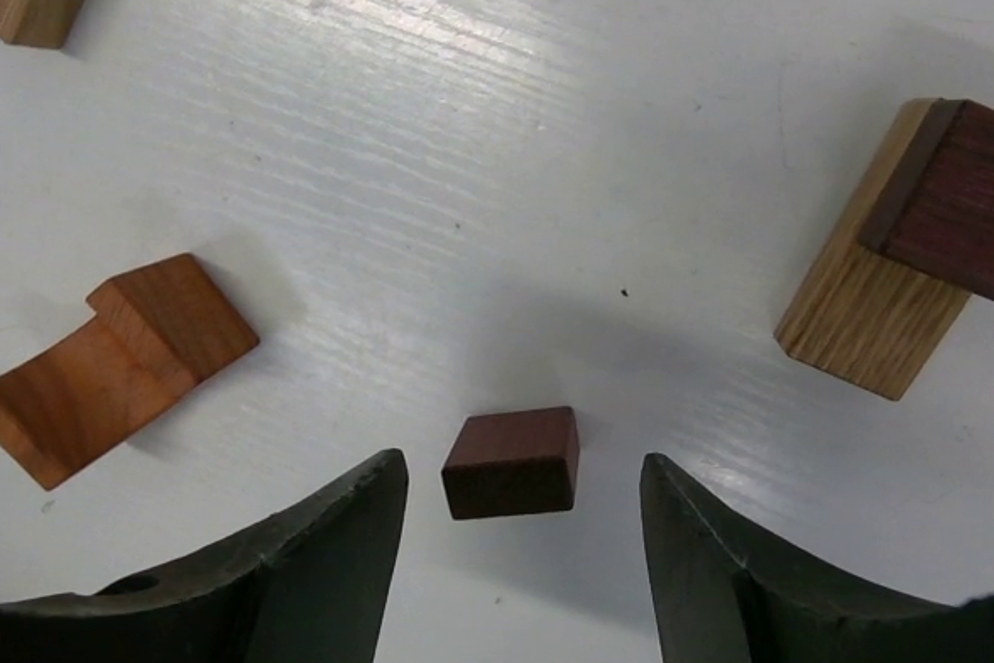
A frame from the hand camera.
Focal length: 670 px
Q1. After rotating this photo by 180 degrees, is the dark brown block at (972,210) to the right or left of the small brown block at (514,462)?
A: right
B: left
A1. B: left

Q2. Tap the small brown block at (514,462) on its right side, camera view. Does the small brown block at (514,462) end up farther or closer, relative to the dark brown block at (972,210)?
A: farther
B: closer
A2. A: farther

